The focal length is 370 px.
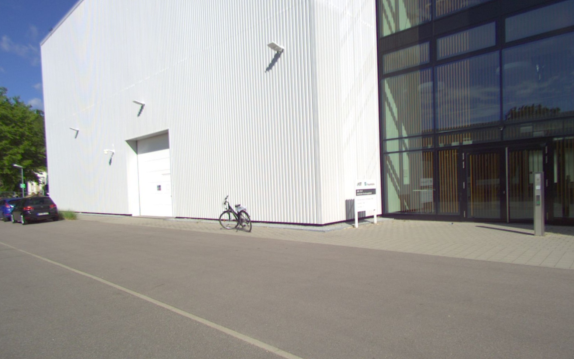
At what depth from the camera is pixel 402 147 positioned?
15.9 metres

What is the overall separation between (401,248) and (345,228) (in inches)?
149

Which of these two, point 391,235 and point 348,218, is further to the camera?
point 348,218

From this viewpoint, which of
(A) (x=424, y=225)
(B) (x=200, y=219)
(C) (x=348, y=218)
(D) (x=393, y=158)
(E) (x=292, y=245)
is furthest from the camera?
(B) (x=200, y=219)

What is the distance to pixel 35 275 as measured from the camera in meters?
7.05

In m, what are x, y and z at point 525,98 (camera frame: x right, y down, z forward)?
(7.14, -2.36, 11.15)

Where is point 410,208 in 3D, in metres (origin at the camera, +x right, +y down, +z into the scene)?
(5.49, 1.24, 16.30)

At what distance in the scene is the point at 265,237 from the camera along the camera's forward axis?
1060 cm

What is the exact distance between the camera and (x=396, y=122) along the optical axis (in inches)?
617

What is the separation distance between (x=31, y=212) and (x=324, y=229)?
1752 cm

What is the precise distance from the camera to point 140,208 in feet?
71.8

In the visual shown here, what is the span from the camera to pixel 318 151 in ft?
38.5

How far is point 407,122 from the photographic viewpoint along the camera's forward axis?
53.6 ft

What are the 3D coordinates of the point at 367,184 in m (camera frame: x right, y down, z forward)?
(2.70, 0.16, 12.24)

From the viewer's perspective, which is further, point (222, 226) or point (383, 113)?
point (383, 113)

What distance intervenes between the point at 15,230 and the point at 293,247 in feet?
53.2

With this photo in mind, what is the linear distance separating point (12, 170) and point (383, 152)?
4618cm

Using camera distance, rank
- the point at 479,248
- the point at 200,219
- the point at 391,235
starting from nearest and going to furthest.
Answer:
the point at 479,248
the point at 391,235
the point at 200,219

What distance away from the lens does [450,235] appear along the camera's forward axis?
9328mm

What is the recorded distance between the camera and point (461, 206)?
40.9ft

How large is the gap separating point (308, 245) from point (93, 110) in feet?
71.9

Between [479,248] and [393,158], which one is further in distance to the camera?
[393,158]

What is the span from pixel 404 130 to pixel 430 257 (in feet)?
33.7
